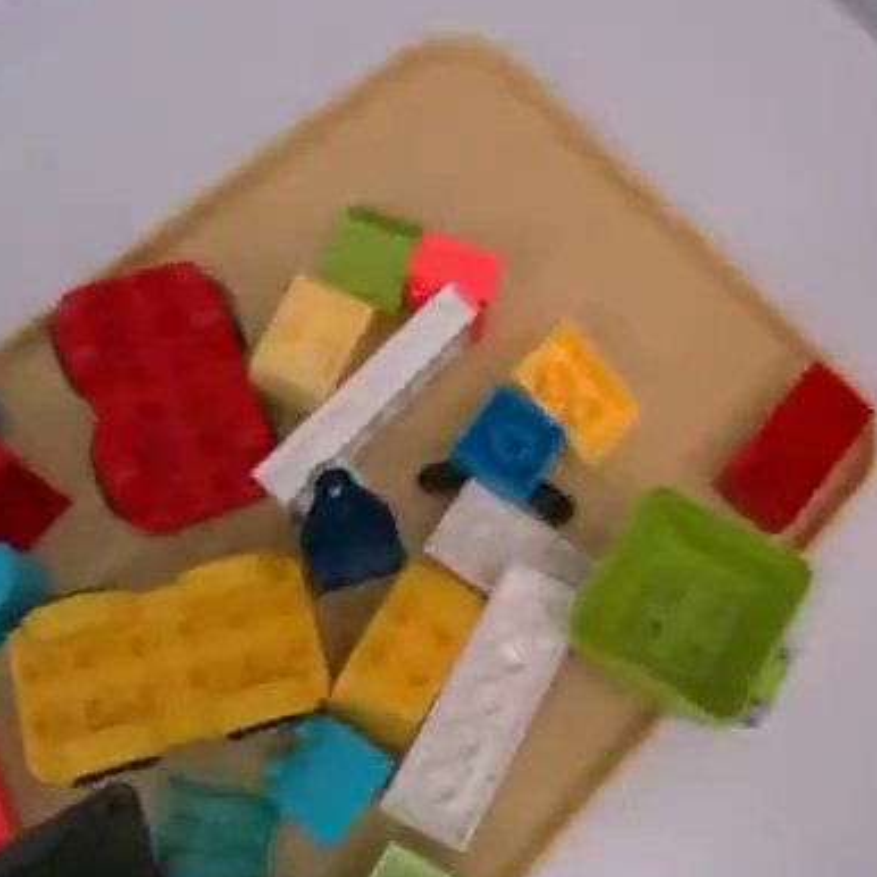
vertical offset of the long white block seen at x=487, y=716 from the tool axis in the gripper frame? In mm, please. Down 127 millimetres.
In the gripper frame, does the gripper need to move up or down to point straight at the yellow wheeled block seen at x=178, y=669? Down.
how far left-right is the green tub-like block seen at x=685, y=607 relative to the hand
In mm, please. Right 47 millimetres.
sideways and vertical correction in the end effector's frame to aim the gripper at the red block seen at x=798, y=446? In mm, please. Right 96 millimetres, down 59 millimetres.
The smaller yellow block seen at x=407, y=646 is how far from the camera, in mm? 306 millimetres.
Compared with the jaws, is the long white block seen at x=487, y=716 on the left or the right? Left.
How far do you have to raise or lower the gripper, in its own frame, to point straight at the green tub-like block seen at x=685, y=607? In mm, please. Down 99 millimetres.
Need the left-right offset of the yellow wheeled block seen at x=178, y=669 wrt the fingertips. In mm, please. Left 123 millimetres.
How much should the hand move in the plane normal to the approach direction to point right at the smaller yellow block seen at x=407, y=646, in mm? Left 50 millimetres, down 106 millimetres.
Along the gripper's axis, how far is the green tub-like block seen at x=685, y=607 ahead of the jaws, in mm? 199 millimetres.
